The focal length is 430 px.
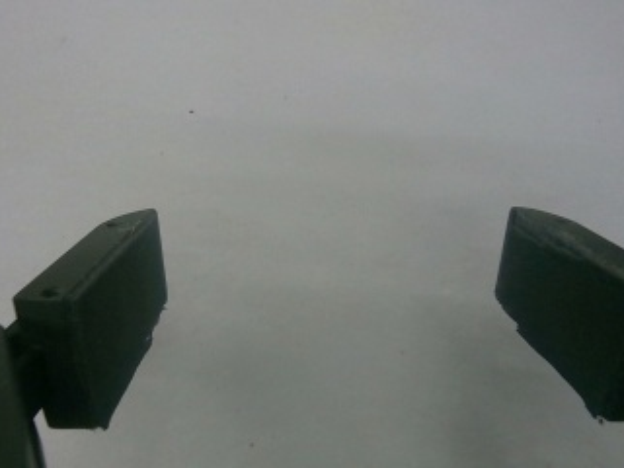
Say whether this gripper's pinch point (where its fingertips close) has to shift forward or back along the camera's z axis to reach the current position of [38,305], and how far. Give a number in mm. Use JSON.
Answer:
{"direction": "back", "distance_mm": 51}

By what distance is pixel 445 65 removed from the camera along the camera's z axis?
0.559 feet

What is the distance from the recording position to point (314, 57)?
17.3 cm

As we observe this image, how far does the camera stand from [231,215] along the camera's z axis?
0.468 ft

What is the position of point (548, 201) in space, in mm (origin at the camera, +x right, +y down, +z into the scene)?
(81, -11, 146)

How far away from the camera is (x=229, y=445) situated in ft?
0.364

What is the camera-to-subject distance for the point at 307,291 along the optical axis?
0.429 ft

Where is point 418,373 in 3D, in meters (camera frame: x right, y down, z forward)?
(0.030, 0.039, 0.119)

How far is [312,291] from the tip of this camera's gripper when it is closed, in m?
0.022

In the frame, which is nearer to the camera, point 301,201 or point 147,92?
point 301,201

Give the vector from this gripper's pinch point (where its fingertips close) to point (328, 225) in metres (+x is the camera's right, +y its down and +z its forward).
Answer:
(-0.001, -0.009, 0.029)

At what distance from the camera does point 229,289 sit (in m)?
0.131

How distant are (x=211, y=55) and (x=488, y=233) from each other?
12.9 centimetres

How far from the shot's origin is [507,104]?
0.535 ft

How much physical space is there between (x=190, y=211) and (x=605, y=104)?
0.528 feet

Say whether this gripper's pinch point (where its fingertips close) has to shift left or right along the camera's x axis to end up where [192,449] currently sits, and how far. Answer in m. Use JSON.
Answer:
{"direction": "left", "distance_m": 0.038}

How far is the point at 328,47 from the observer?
0.175 m

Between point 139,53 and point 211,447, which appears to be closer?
point 211,447

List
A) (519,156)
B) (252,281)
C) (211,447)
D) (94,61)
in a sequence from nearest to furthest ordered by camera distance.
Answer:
(211,447), (252,281), (519,156), (94,61)

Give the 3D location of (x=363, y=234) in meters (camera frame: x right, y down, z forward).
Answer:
(0.017, 0.000, 0.140)

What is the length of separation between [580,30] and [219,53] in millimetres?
152

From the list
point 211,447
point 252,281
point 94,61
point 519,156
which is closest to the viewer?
point 211,447

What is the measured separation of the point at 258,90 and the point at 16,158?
9.4 centimetres

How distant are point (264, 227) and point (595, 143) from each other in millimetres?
125

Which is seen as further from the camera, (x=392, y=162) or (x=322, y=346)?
(x=392, y=162)

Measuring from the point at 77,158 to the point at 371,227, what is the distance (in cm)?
11.0

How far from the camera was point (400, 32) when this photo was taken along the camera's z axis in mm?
179
